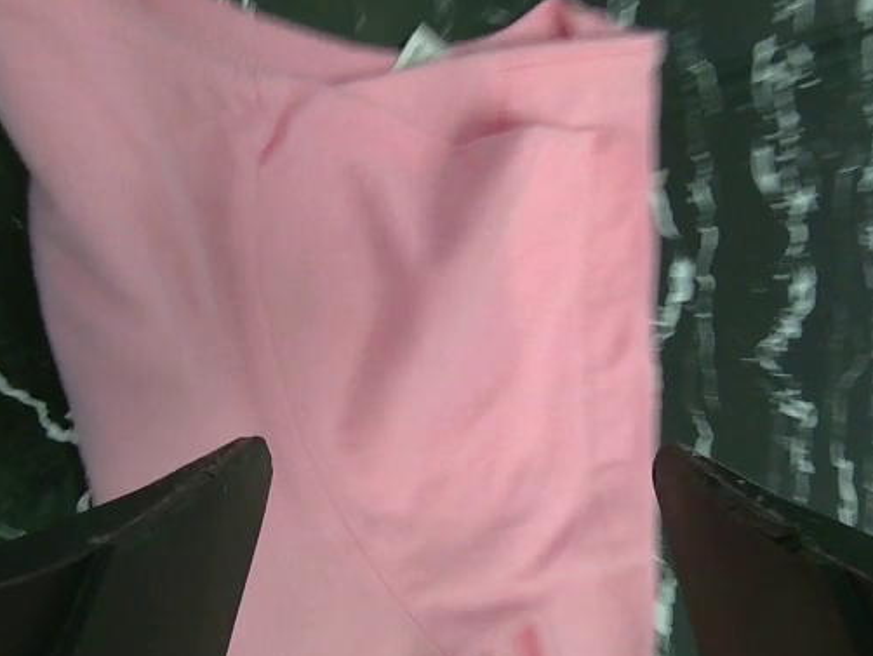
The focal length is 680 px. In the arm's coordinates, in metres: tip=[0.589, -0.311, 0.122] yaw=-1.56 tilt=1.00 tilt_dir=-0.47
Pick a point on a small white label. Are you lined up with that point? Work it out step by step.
Small white label: pixel (426, 46)
Going straight down, the gripper lands at: (313, 420)
Offset right in the image ≈ 0.040 m
Offset up in the image ≈ 0.129 m
Image right, in the arm's axes = (cos(yaw), sin(yaw)) = (cos(-1.56), sin(-1.56)) = (0.011, -1.000)
Image up, in the arm's axes = (-sin(yaw), cos(yaw)) = (1.000, 0.011)
Move = offset right × image right + offset up × image up = 0.040 × (0.011, -1.000) + 0.129 × (1.000, 0.011) = (0.129, -0.039) m
Target = tip + move = (0.589, -0.311) + (0.129, -0.039) = (0.718, -0.350) m
Distance to move = √(0.129² + (-0.039)²) = 0.135 m
Lined up (within 0.02 m)? 0.135 ≥ 0.02, so no
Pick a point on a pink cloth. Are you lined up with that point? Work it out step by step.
Pink cloth: pixel (315, 247)
Going straight down, the gripper lands at: (313, 420)
Offset right in the image ≈ 0.001 m
Offset up in the image ≈ 0.054 m
Image right, in the arm's axes = (cos(yaw), sin(yaw)) = (cos(-1.56), sin(-1.56)) = (0.011, -1.000)
Image up, in the arm's axes = (-sin(yaw), cos(yaw)) = (1.000, 0.011)
Move = offset right × image right + offset up × image up = 0.001 × (0.011, -1.000) + 0.054 × (1.000, 0.011) = (0.054, 0.000) m
Target = tip + move = (0.589, -0.311) + (0.054, 0.000) = (0.643, -0.311) m
Distance to move = √(0.054² + 0.000²) = 0.054 m
Lined up (within 0.02 m)? 0.054 ≥ 0.02, so no
